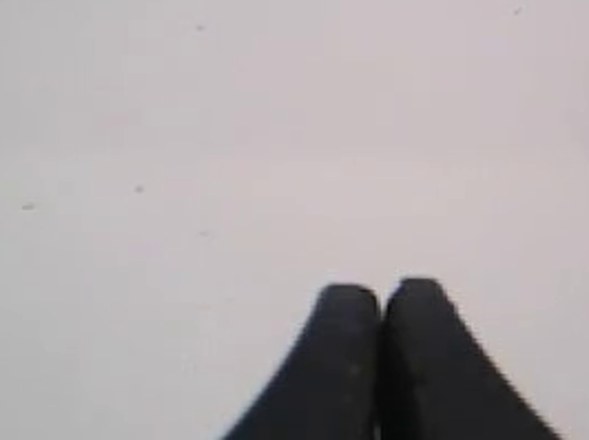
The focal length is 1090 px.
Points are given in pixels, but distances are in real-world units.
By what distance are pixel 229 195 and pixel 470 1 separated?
20.2 centimetres

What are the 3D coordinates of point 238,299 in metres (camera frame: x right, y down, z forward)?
(-0.020, 0.028, 0.391)

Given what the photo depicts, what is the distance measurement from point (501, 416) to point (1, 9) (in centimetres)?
52.3

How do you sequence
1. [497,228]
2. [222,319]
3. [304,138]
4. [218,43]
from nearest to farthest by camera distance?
[222,319]
[497,228]
[304,138]
[218,43]

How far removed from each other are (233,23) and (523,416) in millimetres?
479

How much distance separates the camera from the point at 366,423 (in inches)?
3.48

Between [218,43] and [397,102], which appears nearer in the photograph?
[397,102]

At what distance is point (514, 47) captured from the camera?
1.711ft

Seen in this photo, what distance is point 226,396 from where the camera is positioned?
1.167 ft

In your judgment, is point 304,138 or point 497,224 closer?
point 497,224

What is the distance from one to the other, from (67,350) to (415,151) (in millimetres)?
166

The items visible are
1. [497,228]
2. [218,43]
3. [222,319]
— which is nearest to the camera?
[222,319]

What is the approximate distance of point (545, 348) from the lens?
36.6cm

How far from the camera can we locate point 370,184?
0.440 meters

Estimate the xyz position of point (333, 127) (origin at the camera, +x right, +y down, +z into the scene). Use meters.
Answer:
(0.017, -0.041, 0.474)

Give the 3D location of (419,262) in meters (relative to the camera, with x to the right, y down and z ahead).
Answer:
(0.046, 0.016, 0.402)

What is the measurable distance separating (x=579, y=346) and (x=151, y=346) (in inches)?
5.63

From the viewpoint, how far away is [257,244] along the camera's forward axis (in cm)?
41.4

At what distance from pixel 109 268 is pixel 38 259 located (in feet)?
0.090

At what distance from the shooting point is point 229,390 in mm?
358

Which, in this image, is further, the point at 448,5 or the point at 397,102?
the point at 448,5

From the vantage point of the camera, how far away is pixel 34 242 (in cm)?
42.0

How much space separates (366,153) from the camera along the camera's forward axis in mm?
457
